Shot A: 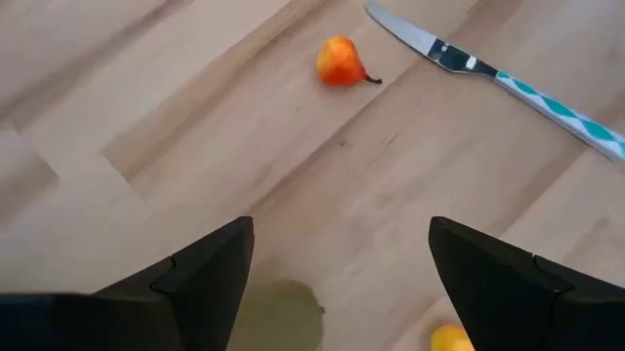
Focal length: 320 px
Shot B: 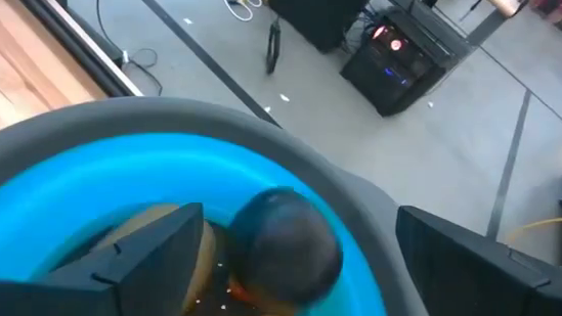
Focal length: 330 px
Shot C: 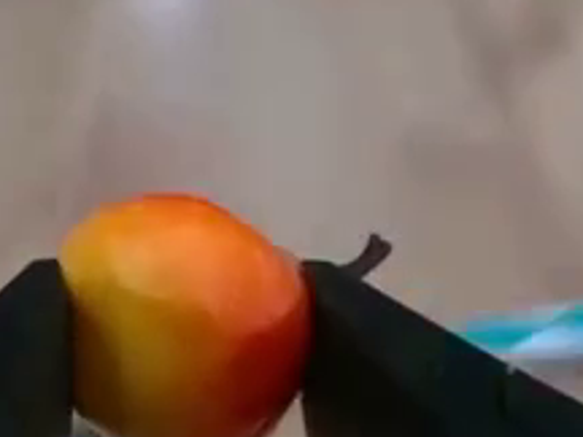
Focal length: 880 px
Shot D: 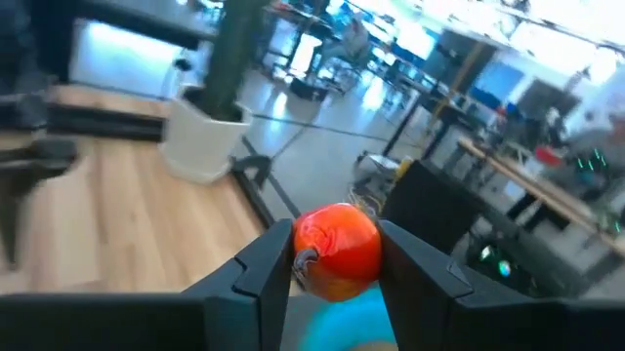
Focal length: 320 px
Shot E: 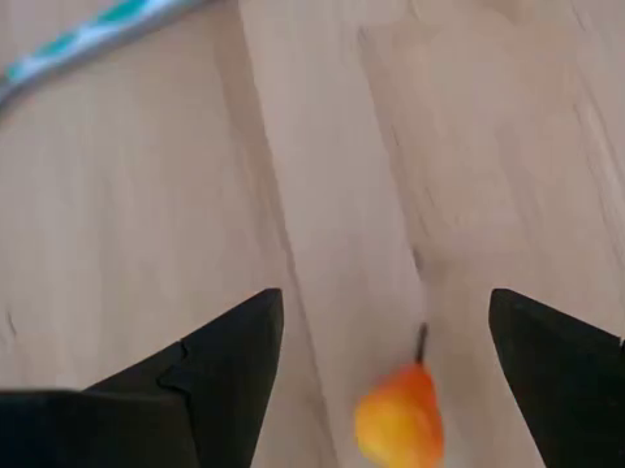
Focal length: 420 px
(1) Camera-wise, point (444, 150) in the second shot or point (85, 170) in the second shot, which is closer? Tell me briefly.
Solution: Point (85, 170) in the second shot is the nearer one.
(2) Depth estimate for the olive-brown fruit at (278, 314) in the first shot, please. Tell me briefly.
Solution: That's 21.4 centimetres.
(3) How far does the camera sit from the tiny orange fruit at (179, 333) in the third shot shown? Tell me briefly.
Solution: Roughly 8.8 centimetres.
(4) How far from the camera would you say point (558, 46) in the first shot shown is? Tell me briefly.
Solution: Depth: 25.0 centimetres.
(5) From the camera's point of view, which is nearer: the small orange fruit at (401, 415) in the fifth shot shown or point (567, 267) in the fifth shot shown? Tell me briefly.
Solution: The small orange fruit at (401, 415) in the fifth shot shown is nearer the lens.
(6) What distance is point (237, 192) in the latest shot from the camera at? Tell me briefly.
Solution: Somewhere near 17.1 centimetres.
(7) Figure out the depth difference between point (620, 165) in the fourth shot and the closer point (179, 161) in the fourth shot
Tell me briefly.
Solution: 157.5 centimetres, approximately.
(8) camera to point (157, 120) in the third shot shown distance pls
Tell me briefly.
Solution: It's roughly 25.4 centimetres from the lens.
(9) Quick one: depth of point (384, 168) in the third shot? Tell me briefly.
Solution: Roughly 27.3 centimetres from the viewpoint.
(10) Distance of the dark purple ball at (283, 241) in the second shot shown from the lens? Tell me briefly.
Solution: Roughly 15.2 centimetres from the viewpoint.
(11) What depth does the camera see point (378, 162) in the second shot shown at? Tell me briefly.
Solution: Close to 199.7 centimetres.
